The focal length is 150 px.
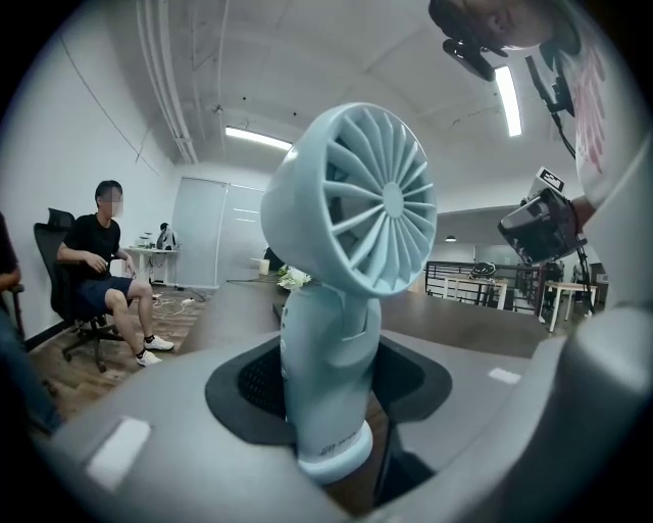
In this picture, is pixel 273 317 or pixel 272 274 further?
pixel 272 274

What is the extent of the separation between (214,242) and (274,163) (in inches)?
93.01

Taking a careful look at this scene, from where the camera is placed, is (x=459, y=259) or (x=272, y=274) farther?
(x=459, y=259)

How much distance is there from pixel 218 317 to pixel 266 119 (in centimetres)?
370.6

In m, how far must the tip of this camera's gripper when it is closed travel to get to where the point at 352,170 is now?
0.105

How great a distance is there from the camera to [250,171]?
3131 mm

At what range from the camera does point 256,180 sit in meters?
3.220

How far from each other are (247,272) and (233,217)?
9.646 ft

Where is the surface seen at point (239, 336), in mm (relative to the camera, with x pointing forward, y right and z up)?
(188, -128, -113)

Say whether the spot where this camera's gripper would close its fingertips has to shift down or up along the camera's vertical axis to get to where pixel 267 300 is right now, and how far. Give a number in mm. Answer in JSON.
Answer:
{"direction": "down", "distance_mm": 55}

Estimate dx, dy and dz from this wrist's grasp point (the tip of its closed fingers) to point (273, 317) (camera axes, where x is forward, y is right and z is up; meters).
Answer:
(0.162, -0.112, -0.060)

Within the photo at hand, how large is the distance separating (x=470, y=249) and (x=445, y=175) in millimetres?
3406

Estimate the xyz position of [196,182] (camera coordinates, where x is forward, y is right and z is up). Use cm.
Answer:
(252.7, -286.2, 162.0)

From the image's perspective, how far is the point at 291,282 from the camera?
1.543ft

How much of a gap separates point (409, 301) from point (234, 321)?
51.4cm

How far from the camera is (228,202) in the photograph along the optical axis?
2920mm

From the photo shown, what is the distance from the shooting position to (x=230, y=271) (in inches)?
117.57

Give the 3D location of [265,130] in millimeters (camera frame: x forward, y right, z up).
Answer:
(2650, -1371, 2759)

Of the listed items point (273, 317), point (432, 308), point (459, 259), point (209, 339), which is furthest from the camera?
point (459, 259)

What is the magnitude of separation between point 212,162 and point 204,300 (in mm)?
2958

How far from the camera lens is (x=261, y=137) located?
7.010ft

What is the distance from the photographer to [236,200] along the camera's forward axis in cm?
301.0

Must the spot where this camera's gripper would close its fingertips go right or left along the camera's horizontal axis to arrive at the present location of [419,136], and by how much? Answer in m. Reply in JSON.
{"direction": "right", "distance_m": 2.007}

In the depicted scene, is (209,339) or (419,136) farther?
(419,136)

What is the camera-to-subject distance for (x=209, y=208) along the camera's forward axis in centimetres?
272.5

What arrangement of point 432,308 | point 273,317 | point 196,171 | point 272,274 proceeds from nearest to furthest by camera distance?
1. point 273,317
2. point 432,308
3. point 272,274
4. point 196,171

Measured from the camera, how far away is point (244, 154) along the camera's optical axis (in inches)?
118.28
